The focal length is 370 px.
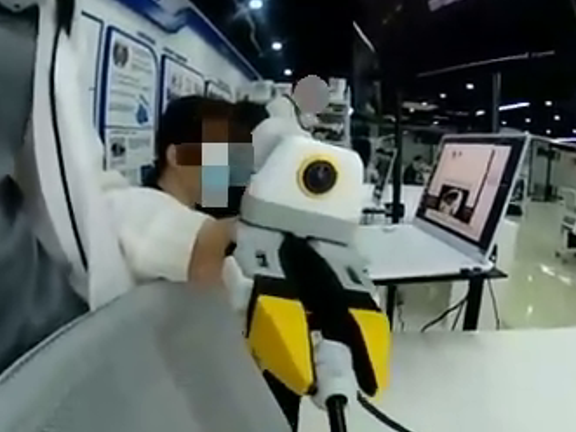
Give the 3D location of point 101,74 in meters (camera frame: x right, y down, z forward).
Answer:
(-1.102, -0.868, 1.839)

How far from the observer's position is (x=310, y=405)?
17.51 inches

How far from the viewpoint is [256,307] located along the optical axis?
6.75 inches

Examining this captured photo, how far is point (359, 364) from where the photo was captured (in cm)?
15.8

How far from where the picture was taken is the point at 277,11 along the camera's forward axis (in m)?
3.833

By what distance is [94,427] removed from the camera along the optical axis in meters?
0.191

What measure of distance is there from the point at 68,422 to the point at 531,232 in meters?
5.399

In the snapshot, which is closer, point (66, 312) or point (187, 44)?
point (66, 312)

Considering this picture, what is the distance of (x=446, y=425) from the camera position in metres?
0.374

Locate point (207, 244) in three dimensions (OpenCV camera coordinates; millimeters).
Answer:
(-69, 23, 308)

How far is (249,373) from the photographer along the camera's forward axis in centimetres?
38.6

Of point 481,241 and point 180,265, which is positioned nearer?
point 180,265

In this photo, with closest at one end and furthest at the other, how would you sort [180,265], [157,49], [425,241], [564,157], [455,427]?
[180,265]
[455,427]
[425,241]
[157,49]
[564,157]

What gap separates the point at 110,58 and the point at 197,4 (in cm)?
163.1

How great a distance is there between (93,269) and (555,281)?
381.6 cm

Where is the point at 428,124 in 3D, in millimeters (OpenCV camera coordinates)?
(1820, -1287, 4557)

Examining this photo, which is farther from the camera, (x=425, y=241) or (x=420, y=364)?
(x=425, y=241)

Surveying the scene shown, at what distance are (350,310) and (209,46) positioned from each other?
12.261 ft

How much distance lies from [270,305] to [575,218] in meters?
4.682

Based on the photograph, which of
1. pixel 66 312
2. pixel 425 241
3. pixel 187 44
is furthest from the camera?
pixel 187 44

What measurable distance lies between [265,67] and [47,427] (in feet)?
16.946

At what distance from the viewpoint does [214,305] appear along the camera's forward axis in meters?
0.381

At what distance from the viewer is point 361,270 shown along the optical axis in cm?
22.3
